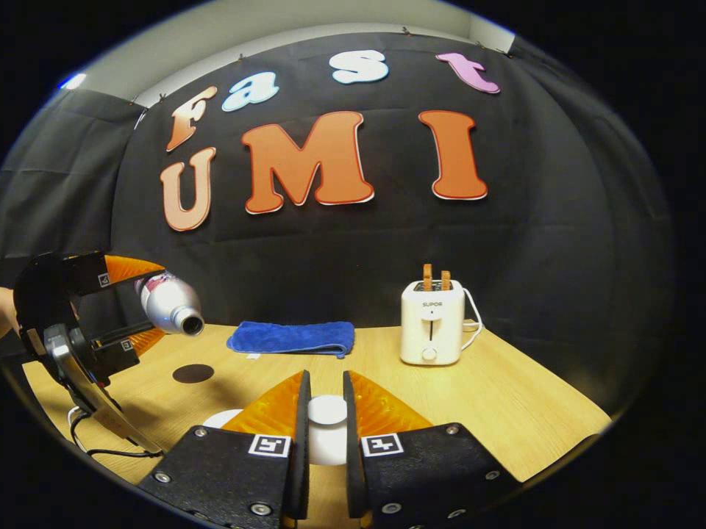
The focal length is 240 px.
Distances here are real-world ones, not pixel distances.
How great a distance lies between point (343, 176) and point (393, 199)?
0.15m

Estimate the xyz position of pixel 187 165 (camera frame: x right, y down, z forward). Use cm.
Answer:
(-59.2, -42.8, 63.7)

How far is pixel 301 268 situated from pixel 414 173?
1.402ft

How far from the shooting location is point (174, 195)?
652 millimetres

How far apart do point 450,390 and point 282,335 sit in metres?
0.46

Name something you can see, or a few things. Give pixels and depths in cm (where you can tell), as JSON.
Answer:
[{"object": "wooden table", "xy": [512, 397]}, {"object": "dark round coaster", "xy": [193, 373], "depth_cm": 37.5}, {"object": "cream toaster", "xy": [432, 323], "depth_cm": 39.1}, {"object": "white teacup lid", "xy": [327, 416], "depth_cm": 9.2}, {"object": "folded blue cloth", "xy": [292, 338], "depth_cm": 58.0}]

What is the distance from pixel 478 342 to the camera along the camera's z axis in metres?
0.46

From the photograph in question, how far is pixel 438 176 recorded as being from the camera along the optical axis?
547 millimetres

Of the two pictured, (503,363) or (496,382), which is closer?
(496,382)

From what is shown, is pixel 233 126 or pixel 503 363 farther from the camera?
pixel 233 126

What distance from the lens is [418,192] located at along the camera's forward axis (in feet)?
1.86

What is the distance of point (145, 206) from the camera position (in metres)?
0.68

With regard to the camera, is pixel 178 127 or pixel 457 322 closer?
pixel 457 322

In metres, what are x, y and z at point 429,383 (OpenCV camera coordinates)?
(0.138, 0.228, 0.341)

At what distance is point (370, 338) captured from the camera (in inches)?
23.47

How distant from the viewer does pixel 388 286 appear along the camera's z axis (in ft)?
2.06

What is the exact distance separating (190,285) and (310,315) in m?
0.47

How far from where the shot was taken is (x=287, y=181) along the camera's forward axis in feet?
2.00
